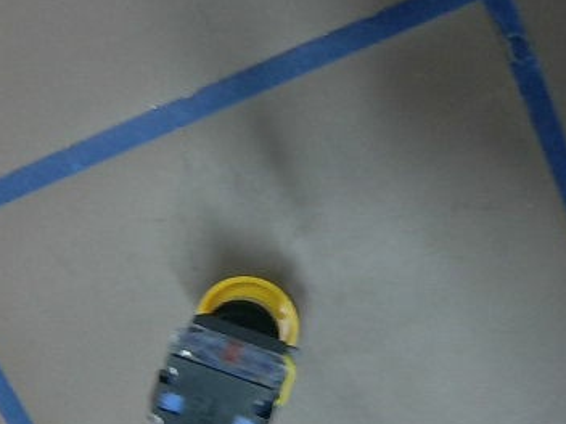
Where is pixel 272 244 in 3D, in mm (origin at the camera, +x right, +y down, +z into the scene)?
(-4, 13, 289)

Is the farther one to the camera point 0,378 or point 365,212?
point 0,378

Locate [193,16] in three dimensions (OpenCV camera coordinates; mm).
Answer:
(-32, -70, 273)

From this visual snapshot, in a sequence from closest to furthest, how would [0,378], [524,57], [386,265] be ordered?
[524,57]
[386,265]
[0,378]

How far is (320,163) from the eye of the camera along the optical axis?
0.918ft

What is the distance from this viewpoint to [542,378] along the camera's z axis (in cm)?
28.9

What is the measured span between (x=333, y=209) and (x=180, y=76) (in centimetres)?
7.4

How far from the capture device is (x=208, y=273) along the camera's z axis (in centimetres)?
29.4

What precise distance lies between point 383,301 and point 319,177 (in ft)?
0.180

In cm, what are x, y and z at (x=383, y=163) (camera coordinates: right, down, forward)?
(3.8, -1.8, 27.7)

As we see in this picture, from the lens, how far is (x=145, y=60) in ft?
0.914

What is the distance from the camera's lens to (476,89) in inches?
10.53

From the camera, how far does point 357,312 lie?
0.291 meters

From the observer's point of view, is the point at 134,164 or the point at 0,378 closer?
the point at 134,164

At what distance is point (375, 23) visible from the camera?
0.266m

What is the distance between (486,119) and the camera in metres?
0.269

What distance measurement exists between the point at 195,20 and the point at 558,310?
0.176 metres

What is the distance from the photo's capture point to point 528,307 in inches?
11.16

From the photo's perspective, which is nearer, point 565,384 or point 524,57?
point 524,57

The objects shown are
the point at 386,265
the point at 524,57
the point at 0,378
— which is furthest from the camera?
the point at 0,378

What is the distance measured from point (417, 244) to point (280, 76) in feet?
0.268

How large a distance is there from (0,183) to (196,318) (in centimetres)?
10.2

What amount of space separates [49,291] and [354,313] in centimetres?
11.8
